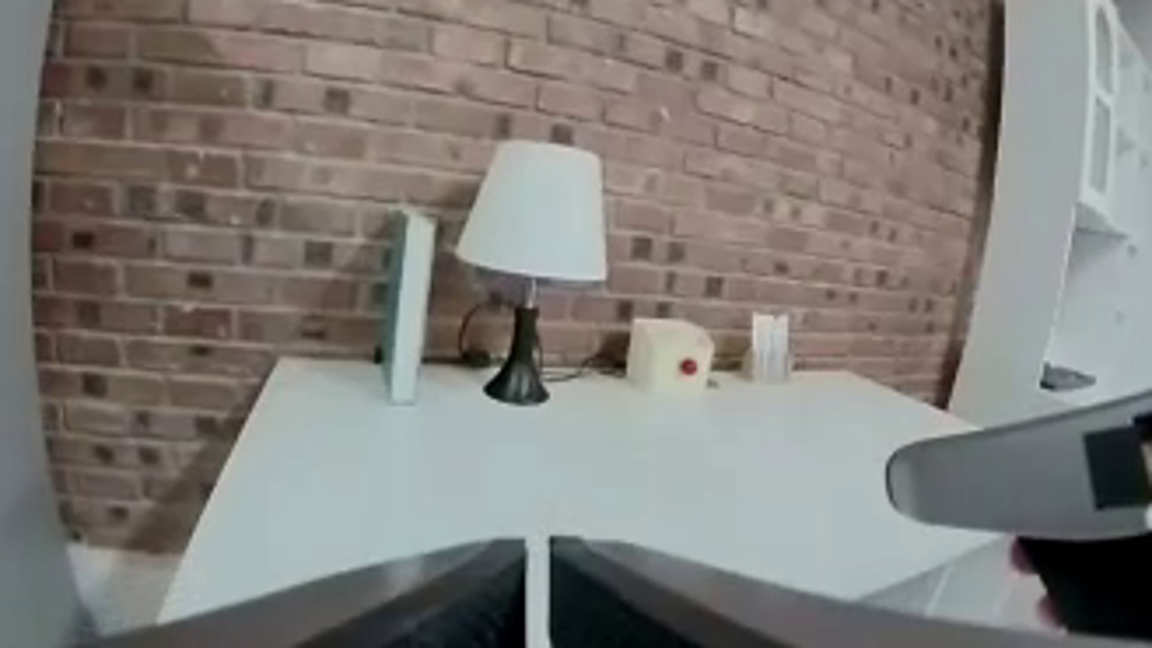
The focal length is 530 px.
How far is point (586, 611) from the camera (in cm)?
9.2
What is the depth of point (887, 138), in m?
1.069
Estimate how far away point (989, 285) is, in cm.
118.9
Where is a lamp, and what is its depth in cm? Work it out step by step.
Position in the image: (540, 211)
Edges: (488, 273), (604, 273)
Size in pixels = 604 - 488 = 116 px
Physical size ~ 14.4 cm
Distance from the camera = focal length * physical size / size in pixels = 530 * 14.4 / 116 = 65.8 cm
